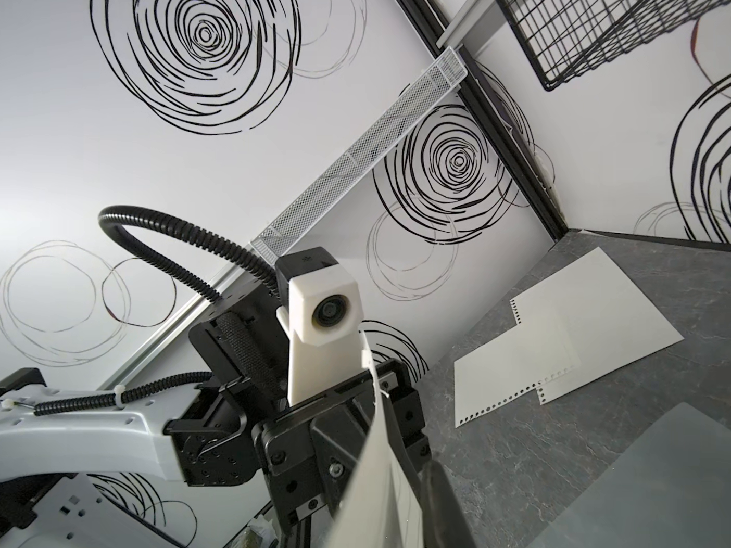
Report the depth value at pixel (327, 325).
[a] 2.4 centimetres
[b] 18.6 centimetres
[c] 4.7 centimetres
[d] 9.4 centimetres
b
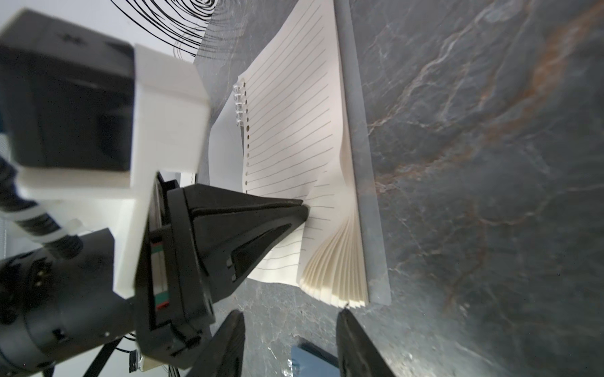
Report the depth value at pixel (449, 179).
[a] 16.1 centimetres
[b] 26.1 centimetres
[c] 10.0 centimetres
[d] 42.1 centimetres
c
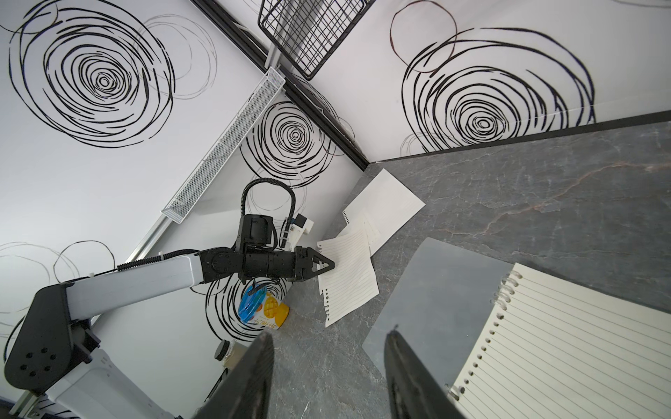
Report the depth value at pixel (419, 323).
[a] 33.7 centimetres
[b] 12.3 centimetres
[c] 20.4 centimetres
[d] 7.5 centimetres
a
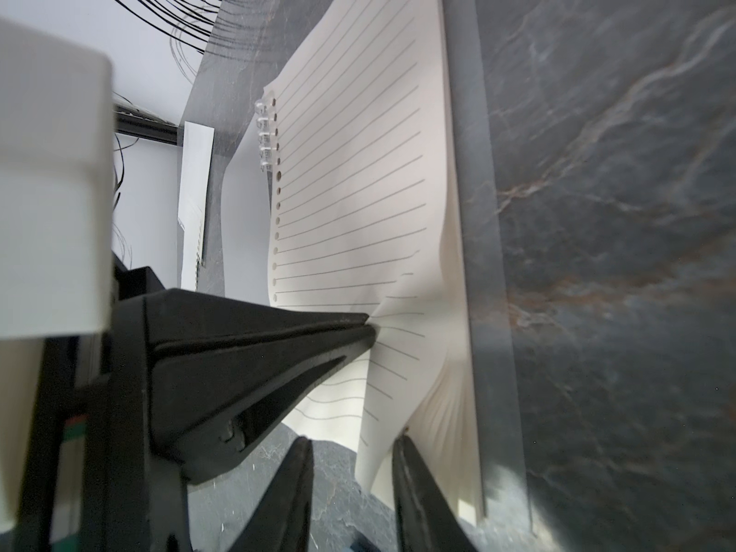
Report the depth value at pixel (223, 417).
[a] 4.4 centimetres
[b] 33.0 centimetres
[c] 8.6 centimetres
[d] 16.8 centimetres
c
